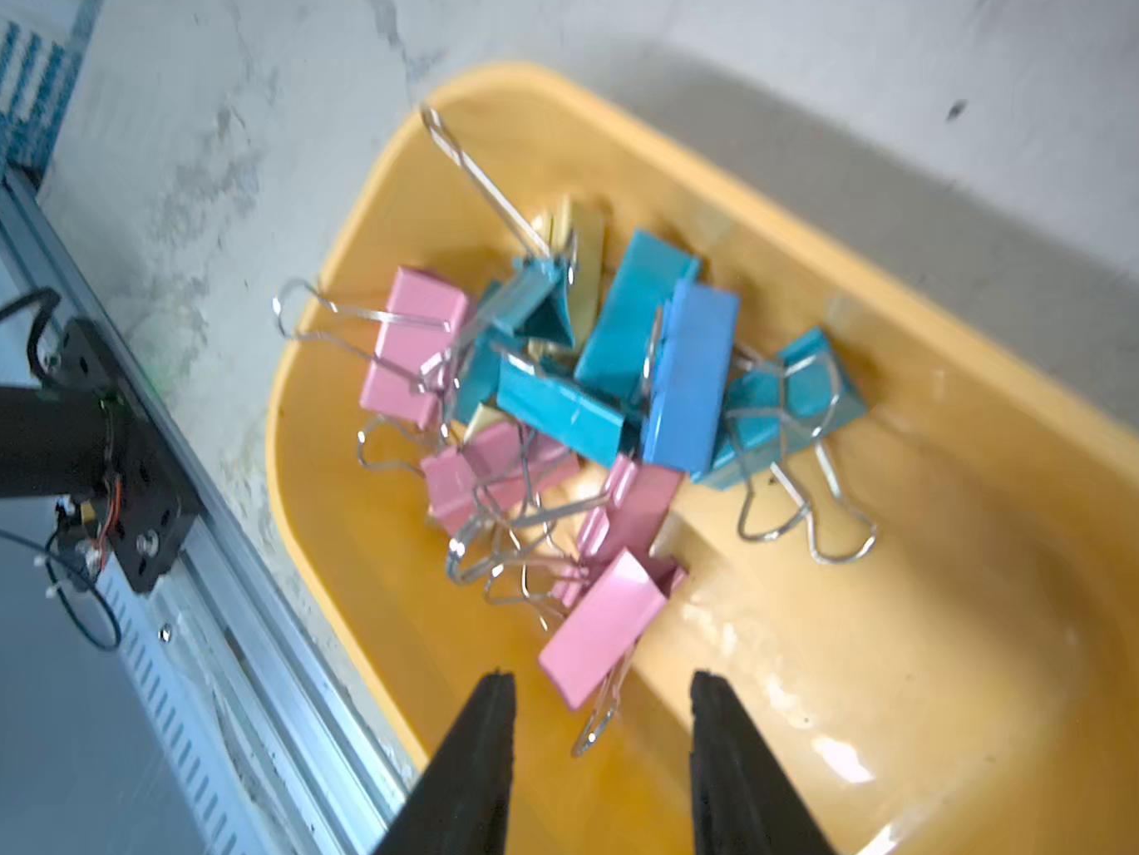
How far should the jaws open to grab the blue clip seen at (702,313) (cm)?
2
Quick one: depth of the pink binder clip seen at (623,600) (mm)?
177
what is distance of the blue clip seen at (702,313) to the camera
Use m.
0.16
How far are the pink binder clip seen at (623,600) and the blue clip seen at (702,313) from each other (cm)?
9
